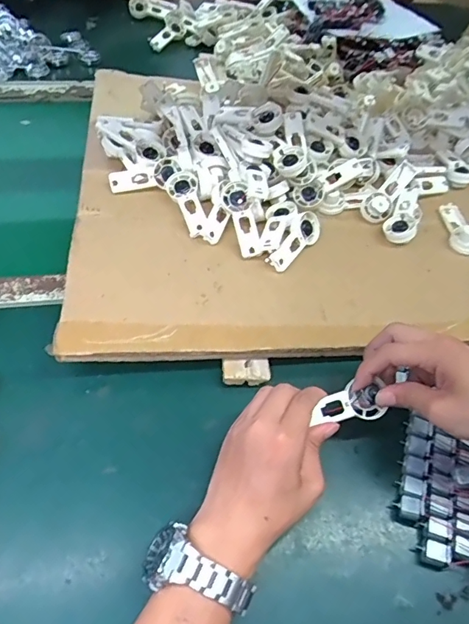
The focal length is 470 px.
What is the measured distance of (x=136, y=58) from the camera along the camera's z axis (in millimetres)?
952

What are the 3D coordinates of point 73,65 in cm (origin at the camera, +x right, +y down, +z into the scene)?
(-29.4, -45.0, 86.3)

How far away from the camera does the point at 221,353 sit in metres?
0.477

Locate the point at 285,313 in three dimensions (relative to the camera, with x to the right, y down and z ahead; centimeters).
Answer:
(5.6, 0.2, 51.4)

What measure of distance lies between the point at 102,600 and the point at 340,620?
19.6 centimetres

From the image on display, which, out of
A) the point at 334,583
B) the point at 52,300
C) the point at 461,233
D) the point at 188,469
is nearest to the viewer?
the point at 334,583

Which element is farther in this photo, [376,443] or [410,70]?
[410,70]

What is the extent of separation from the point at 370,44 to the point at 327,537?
0.827 m

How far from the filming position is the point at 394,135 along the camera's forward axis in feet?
2.508

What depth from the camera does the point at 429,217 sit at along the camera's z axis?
67.2cm

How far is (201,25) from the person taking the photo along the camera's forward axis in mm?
918

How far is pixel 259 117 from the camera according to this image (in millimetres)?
604

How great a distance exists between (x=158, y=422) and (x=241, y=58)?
0.676m

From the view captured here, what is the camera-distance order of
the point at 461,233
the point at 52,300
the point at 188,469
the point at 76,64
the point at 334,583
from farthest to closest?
the point at 76,64 > the point at 461,233 > the point at 52,300 > the point at 188,469 > the point at 334,583

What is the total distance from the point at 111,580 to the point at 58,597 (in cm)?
4.3

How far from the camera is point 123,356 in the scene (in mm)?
465

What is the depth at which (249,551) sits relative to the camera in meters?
0.358

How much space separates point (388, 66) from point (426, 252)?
0.442 meters

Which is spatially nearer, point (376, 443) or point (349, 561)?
point (349, 561)

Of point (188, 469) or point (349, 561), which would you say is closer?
point (349, 561)

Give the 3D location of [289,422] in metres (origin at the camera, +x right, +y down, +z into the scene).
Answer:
(0.044, 0.089, 0.381)

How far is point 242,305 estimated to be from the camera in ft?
1.695

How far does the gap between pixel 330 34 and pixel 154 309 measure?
67.1cm
